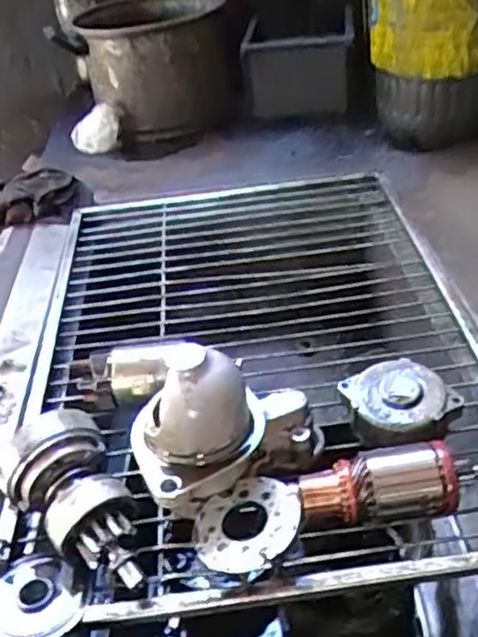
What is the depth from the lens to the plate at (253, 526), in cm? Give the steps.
Edge pixels: (193, 526), (300, 526)
Actual size parallel to the image plane ≈ 7.6 cm
Size in pixels = 300 - 193 = 107 px
Focal length ≈ 700 px
Depth = focal length × actual size / size in pixels = 700 × 7.6 / 107 = 49.7 cm
